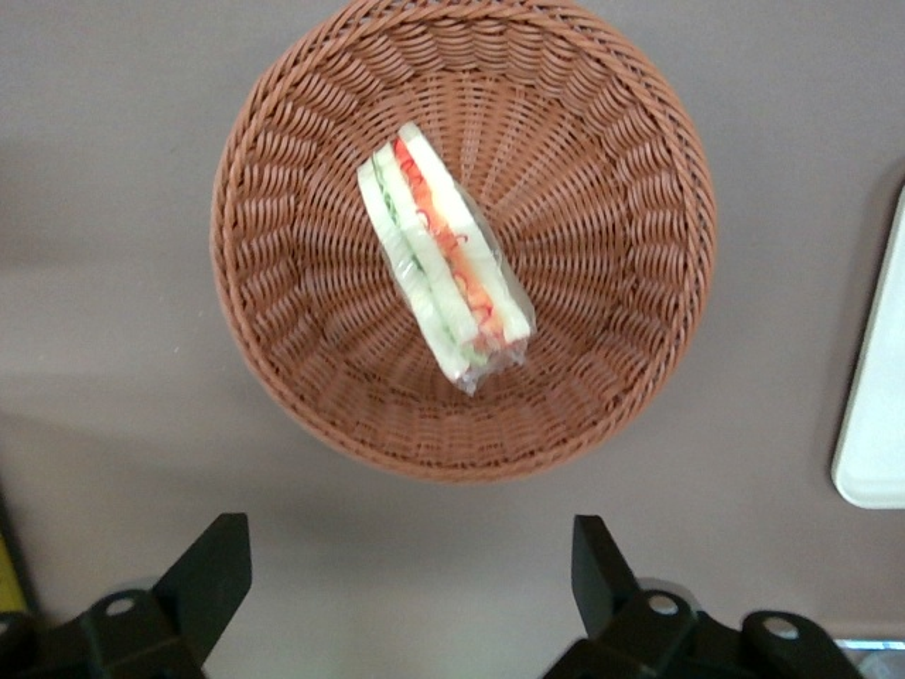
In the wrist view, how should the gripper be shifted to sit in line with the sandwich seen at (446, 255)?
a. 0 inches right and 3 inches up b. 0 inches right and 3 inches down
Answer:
a
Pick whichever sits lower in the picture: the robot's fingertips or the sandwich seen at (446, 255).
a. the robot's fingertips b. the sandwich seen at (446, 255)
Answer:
a
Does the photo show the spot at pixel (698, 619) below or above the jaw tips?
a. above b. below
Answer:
b
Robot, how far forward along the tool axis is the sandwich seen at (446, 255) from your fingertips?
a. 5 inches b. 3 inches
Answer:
a
